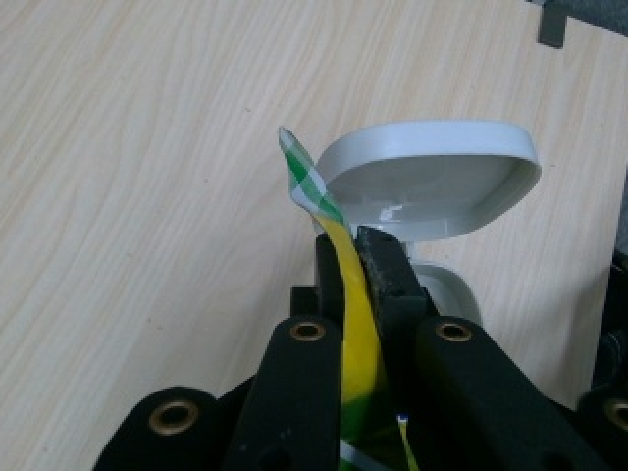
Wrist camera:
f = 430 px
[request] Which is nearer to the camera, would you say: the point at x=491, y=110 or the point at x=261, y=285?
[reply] The nearer one is the point at x=261, y=285.
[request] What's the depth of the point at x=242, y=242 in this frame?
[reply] That's 29.4cm.
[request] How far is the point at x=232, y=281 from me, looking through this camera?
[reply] 28.6cm, roughly.
